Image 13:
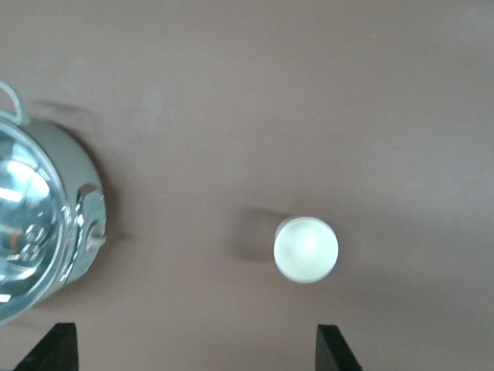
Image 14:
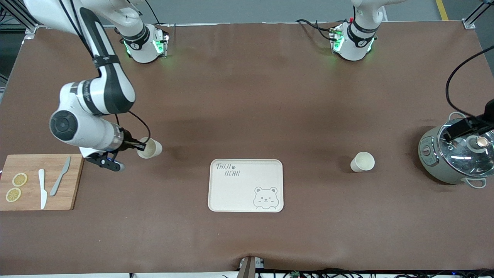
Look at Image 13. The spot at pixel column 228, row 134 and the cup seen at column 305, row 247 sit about 18.6 centimeters from each other.
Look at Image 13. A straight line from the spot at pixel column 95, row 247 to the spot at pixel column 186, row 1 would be 34.5 centimeters long.
